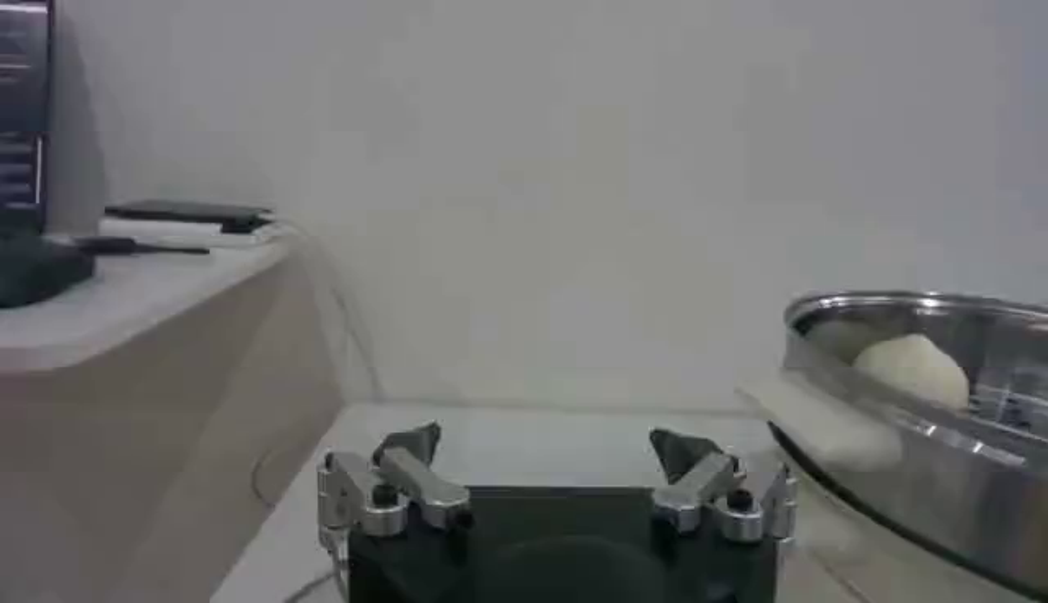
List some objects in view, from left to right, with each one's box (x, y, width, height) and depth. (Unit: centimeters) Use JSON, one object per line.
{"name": "black electronic device", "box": [0, 236, 95, 72], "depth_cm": 39.0}
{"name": "black screwdriver", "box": [74, 236, 136, 20], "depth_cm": 52.7}
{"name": "black electronic device", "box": [105, 200, 167, 34], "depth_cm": 57.9}
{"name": "silver metal steamer pot", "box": [783, 292, 265, 308], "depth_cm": 24.2}
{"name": "white steamed bun", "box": [853, 334, 116, 76], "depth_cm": 40.8}

